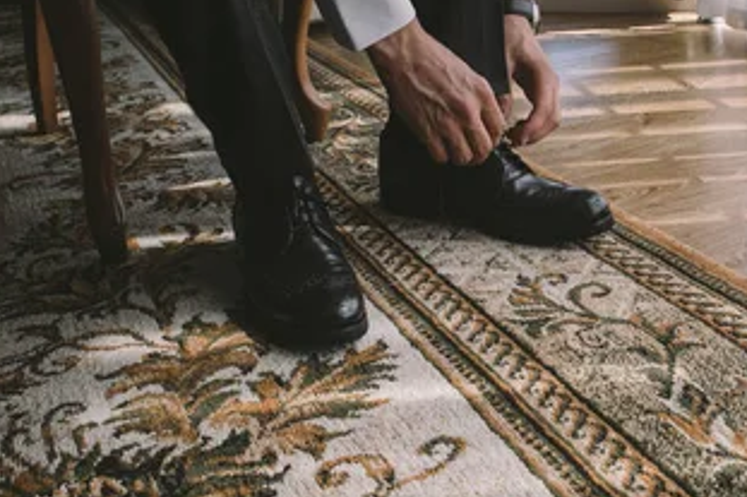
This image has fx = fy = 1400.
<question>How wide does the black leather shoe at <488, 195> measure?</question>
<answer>0.10 m</answer>
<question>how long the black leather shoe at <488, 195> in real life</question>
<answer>0.27 m</answer>
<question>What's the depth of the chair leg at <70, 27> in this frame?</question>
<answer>1.51 m</answer>
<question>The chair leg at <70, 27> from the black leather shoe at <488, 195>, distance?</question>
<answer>0.50 m</answer>
